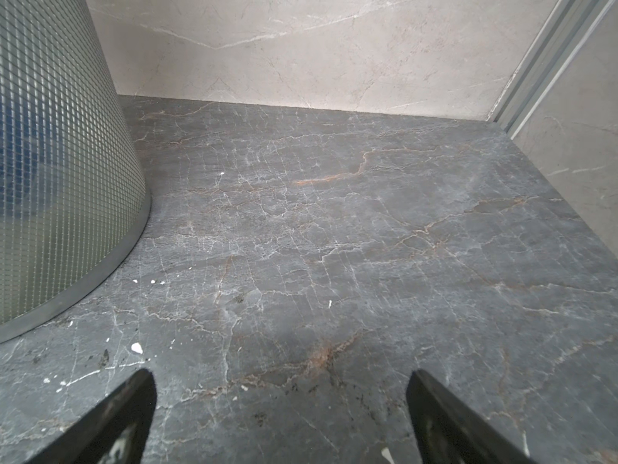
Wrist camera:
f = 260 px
Determine the distance from the point at (x=51, y=234) to the point at (x=416, y=16).
A: 17.5 inches
B: 11.3 inches
C: 7.3 inches
D: 27.1 inches
A: 17.5 inches

Determine the distance from the point at (x=156, y=294) to the point at (x=88, y=315).
A: 3.2 inches
B: 1.0 inches
C: 1.8 inches
D: 0.5 inches
C: 1.8 inches

Determine the distance from the point at (x=280, y=75) to the point at (x=230, y=377).
A: 15.2 inches
B: 141.1 inches
C: 31.9 inches
D: 67.1 inches
A: 15.2 inches

